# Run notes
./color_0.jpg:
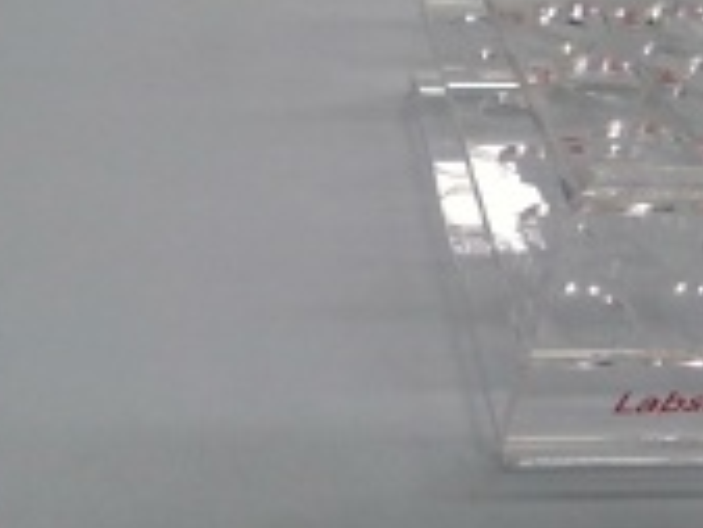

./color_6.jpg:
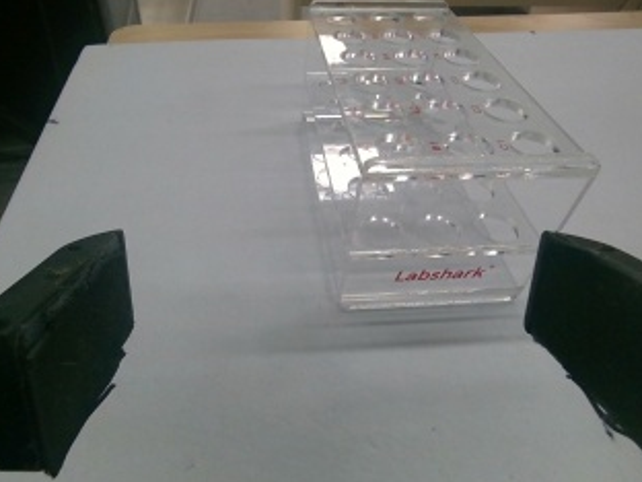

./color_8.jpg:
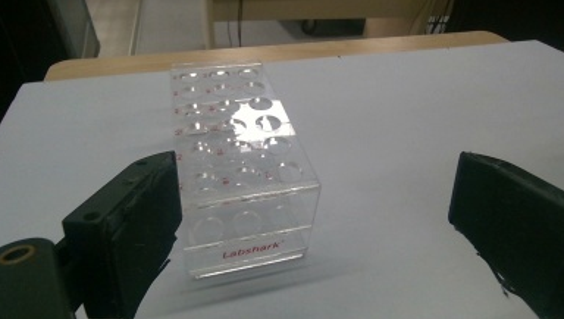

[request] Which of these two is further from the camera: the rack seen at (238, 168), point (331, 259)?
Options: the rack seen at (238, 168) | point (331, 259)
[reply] point (331, 259)
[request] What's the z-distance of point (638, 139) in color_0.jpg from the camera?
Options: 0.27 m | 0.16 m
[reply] 0.16 m
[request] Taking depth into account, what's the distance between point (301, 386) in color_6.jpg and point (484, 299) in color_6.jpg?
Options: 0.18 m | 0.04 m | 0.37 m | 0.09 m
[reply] 0.09 m
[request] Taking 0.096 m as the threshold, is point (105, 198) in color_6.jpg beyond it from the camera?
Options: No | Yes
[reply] Yes
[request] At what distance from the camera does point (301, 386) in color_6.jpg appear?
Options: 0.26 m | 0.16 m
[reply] 0.16 m
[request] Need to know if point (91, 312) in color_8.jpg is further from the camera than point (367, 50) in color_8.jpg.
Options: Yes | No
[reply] No
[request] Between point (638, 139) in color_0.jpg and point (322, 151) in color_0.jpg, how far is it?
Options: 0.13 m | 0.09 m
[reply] 0.13 m
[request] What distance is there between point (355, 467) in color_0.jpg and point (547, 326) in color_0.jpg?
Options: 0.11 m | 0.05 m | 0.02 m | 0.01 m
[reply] 0.05 m
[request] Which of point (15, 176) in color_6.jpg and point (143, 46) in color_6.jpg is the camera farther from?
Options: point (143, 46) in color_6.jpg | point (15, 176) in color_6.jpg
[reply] point (15, 176) in color_6.jpg
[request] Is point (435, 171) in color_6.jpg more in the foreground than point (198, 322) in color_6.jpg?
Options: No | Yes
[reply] Yes
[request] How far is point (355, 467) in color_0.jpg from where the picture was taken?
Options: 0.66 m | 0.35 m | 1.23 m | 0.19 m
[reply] 0.19 m
